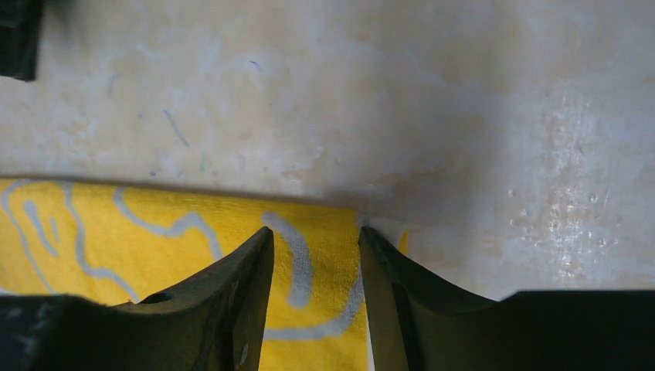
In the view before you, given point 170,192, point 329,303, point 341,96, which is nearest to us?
point 341,96

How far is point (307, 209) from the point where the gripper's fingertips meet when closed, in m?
0.017

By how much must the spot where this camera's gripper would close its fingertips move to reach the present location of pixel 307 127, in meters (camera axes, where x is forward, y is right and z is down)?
(0.004, -0.006, -0.048)

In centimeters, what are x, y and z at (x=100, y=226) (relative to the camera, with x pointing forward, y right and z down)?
(23.2, -16.0, 2.7)

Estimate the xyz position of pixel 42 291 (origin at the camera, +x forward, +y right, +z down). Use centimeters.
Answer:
(30.1, -26.1, 9.5)

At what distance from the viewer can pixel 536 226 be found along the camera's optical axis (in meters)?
0.124

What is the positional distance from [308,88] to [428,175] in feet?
0.210

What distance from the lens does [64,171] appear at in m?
0.249

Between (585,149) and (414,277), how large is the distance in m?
0.077

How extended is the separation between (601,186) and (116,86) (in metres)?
0.246

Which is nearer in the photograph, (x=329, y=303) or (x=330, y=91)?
(x=330, y=91)

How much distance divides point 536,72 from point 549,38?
0.011 m

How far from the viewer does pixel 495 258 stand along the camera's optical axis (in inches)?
5.24

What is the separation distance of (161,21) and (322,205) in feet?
0.418

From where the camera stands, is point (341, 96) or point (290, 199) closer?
point (341, 96)

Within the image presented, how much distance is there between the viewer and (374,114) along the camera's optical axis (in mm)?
138

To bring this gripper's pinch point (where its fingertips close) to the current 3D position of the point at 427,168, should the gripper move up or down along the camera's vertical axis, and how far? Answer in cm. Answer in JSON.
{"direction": "up", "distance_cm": 2.8}

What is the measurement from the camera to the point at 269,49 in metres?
0.151

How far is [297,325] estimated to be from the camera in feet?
0.577

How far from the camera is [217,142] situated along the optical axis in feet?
0.584

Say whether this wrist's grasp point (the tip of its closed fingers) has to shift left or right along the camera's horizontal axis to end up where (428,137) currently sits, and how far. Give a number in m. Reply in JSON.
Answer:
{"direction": "right", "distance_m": 0.044}

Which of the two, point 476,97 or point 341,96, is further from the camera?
point 341,96

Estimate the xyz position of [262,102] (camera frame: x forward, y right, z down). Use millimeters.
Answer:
(160, -31, -41)

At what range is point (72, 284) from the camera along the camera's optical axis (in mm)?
275

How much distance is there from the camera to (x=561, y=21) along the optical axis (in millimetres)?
105

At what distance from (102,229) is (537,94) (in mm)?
266

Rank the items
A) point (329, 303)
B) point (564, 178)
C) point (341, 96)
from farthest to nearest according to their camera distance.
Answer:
point (329, 303) > point (341, 96) > point (564, 178)
